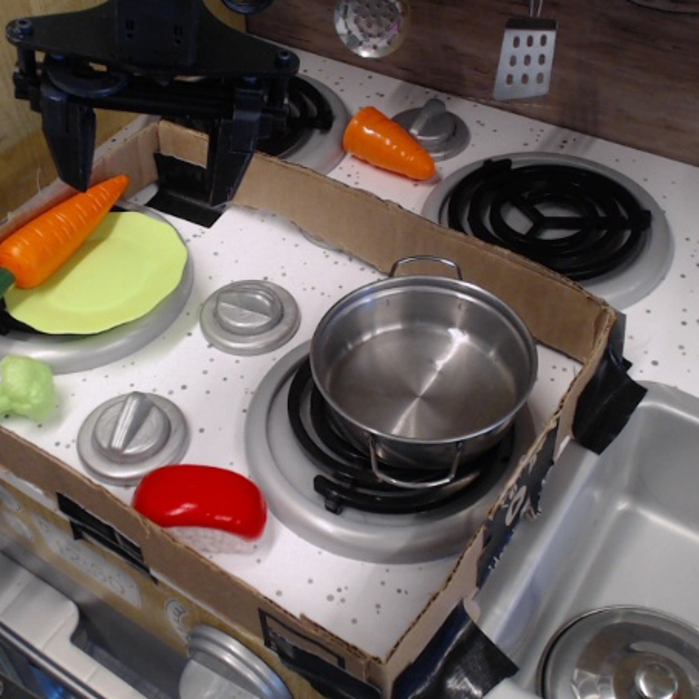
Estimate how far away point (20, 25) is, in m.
0.331
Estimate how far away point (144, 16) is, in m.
0.311
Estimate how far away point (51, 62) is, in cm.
33.8
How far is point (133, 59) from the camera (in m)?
0.326
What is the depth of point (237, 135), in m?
0.350
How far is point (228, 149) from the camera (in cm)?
35.6
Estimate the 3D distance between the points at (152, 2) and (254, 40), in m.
0.049
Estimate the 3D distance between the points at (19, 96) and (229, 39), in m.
0.081
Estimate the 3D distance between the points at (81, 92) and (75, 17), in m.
0.026
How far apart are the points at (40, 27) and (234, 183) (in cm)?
9.2
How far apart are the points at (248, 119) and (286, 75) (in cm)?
2.1
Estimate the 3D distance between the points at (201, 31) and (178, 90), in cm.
2.3
